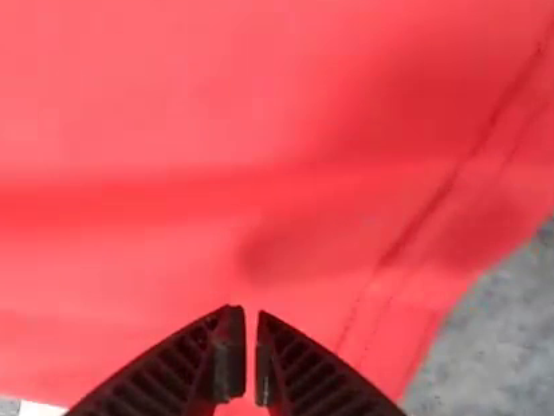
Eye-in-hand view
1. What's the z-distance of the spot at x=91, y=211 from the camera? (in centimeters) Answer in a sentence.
The spot at x=91, y=211 appears at a camera distance of 13.7 centimeters.
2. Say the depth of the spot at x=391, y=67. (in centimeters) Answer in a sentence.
The estimated depth of the spot at x=391, y=67 from the camera is 12.0 centimeters.
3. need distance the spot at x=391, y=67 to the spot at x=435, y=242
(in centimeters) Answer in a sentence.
As the crow flies, the spot at x=391, y=67 to the spot at x=435, y=242 is 4.2 centimeters.
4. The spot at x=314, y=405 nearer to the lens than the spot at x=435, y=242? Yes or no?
Yes.
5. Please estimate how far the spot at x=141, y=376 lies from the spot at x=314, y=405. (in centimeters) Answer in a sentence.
The spot at x=314, y=405 lies at a distance from the spot at x=141, y=376 of about 3.0 centimeters.
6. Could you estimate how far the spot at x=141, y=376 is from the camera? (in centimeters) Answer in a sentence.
The z-distance from the camera to the spot at x=141, y=376 is 10.5 centimeters.
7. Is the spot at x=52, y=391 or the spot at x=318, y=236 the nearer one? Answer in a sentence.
Between the spot at x=52, y=391 and the spot at x=318, y=236, the lens is nearest to the spot at x=318, y=236.
